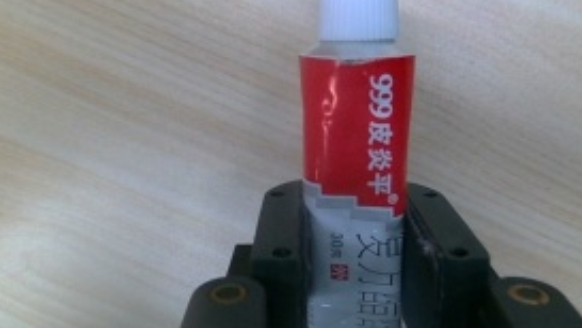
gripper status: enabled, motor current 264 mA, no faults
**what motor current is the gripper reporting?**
264 mA

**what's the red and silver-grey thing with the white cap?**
a squeeze tube labelled 999

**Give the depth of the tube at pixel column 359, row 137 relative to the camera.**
approx. 0.08 m

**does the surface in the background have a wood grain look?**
Yes, it's a pale surface with wood grain.

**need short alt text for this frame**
A red and grey 999 tube between black gripper fingers over a pale wood-grain surface.

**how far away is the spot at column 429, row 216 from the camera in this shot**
approx. 0.09 m

